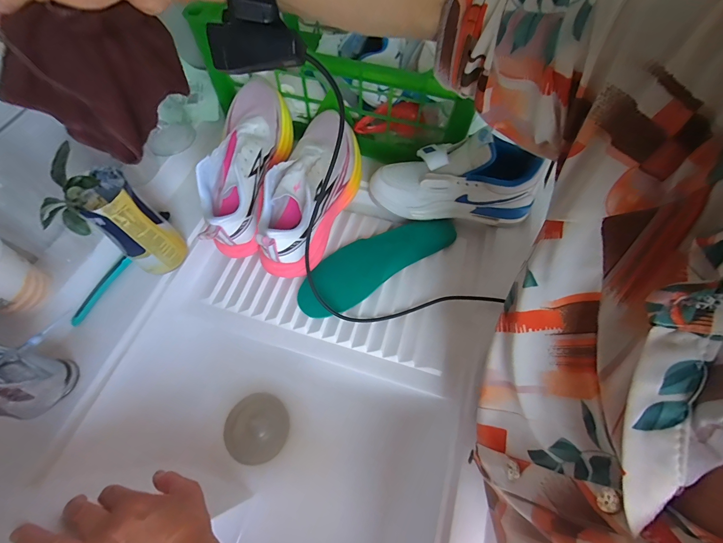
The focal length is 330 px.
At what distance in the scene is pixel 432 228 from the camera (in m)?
0.517

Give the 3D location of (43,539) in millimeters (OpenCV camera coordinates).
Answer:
(-271, 228, 279)

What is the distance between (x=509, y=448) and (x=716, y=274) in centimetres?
17.3

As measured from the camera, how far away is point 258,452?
56.2 centimetres

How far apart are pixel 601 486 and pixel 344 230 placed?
0.422 m

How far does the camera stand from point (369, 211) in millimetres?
551

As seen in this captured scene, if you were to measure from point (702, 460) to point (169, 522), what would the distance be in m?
0.383

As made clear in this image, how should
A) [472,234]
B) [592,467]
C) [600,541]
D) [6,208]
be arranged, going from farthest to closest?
[472,234], [6,208], [592,467], [600,541]

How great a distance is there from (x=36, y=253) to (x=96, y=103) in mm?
249

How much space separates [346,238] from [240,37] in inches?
11.85

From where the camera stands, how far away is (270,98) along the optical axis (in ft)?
1.627

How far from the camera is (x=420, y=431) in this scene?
49.1cm

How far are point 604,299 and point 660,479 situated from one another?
0.088 meters

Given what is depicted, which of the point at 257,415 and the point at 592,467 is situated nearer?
the point at 592,467

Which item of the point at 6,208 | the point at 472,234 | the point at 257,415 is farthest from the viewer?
the point at 257,415

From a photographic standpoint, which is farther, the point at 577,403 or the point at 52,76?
the point at 52,76

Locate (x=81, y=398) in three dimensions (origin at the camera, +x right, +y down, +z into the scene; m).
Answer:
(-0.339, 0.154, 0.397)

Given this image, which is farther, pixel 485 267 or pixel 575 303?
pixel 485 267

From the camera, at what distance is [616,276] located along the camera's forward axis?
0.182m

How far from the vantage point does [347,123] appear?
0.515 meters

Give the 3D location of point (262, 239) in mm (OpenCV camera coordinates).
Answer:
(-117, -37, 386)

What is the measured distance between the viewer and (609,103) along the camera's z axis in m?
0.165

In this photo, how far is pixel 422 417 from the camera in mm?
496
